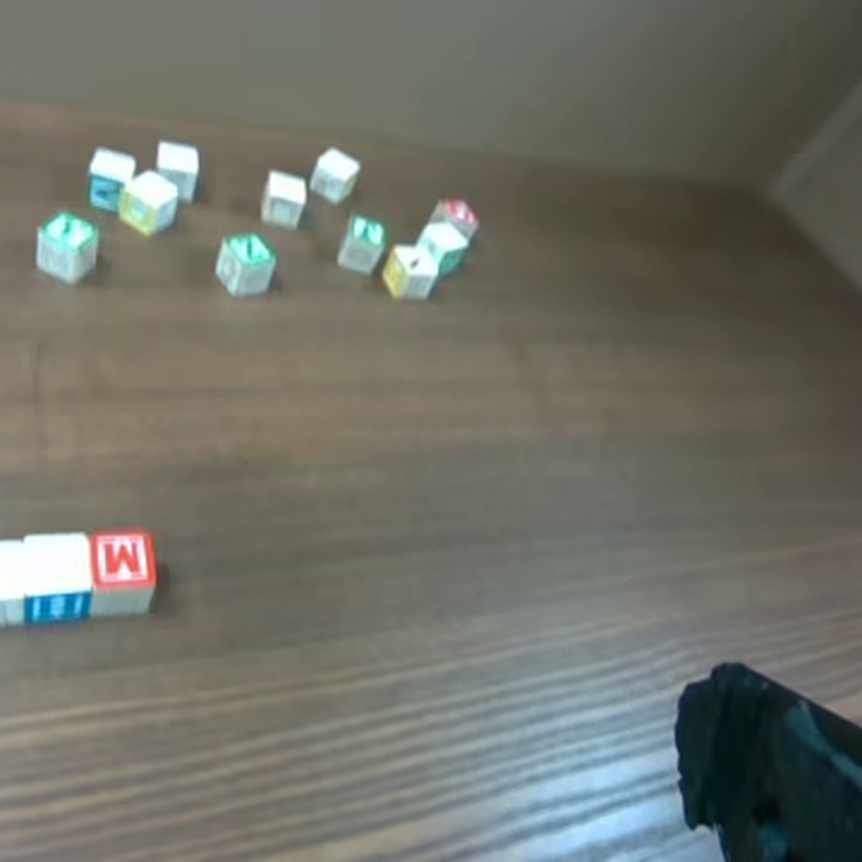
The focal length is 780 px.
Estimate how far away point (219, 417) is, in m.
0.496
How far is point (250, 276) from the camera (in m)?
0.568
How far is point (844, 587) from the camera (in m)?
0.582
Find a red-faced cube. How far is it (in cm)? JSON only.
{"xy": [123, 559], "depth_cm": 38.1}
